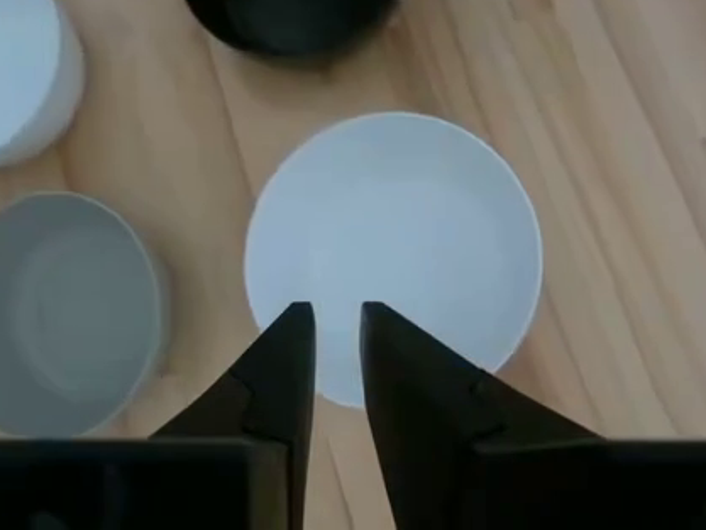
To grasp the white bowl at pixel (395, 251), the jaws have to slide right.
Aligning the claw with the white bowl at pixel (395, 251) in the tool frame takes 53 mm right and 80 mm down.
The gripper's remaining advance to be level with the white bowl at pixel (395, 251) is 225 mm.
